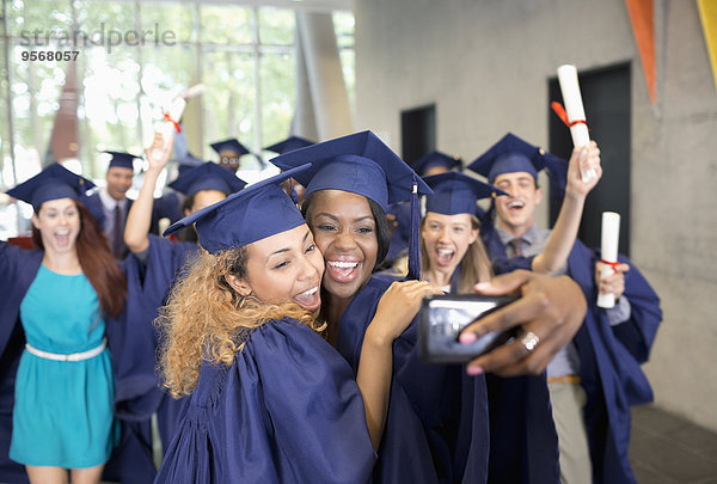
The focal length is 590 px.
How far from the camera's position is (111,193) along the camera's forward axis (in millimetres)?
5387

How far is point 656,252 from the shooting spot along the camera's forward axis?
4496 millimetres

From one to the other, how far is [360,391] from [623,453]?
1871 mm

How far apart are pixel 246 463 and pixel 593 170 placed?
1505 mm

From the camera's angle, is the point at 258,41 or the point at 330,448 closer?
the point at 330,448

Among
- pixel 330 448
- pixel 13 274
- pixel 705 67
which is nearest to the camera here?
pixel 330 448

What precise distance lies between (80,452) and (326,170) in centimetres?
215

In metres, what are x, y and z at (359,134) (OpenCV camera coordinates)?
(0.00, -0.30, 1.66)

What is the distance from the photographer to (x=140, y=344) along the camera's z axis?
130 inches

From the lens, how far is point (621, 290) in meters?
2.50

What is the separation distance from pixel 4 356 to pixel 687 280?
177 inches

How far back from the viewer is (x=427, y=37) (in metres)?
7.89

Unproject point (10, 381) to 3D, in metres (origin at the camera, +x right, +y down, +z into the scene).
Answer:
(-1.99, 0.80, 3.34)

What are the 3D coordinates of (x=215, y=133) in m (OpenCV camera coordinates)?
(-3.42, -2.60, 14.01)

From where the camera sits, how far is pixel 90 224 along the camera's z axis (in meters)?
3.17

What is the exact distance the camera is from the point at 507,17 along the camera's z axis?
6.11m

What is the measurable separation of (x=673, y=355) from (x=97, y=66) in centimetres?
1279

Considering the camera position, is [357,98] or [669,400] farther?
[357,98]

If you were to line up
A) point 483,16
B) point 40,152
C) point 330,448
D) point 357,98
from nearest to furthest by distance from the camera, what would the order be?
point 330,448 → point 483,16 → point 357,98 → point 40,152

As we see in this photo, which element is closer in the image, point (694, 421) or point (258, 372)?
point (258, 372)

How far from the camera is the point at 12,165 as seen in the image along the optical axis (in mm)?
12516

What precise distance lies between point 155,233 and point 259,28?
10165 millimetres

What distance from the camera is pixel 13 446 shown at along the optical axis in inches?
117
